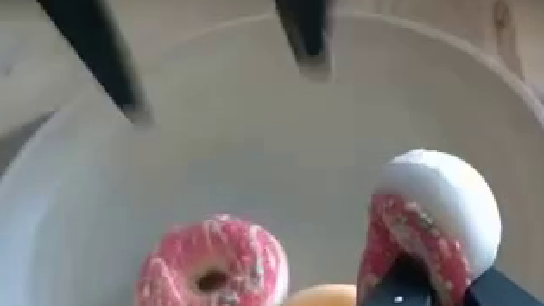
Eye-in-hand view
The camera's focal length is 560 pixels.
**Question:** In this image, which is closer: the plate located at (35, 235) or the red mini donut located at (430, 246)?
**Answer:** the red mini donut

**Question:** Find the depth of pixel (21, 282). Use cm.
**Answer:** approximately 22 centimetres

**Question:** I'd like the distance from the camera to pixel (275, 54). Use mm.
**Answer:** approximately 272 millimetres

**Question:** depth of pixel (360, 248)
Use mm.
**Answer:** approximately 205 millimetres

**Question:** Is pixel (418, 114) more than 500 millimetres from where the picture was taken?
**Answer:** no

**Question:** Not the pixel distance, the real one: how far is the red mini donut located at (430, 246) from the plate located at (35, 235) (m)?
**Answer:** approximately 0.19 metres

